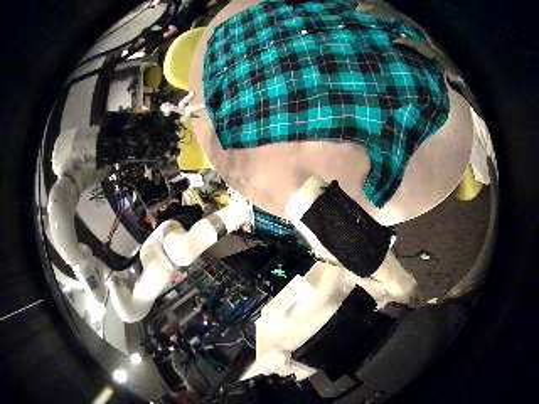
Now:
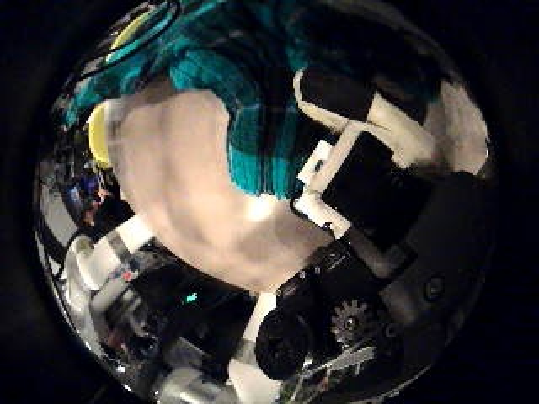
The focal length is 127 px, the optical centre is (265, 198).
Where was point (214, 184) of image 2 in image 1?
[351, 156]
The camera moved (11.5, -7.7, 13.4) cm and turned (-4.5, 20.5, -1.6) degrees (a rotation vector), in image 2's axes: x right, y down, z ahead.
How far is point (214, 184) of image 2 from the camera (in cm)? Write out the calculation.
In image 1: (351, 156)
Lens distortion: too large to triangulate
Depth by eye ≈ 9.0 cm
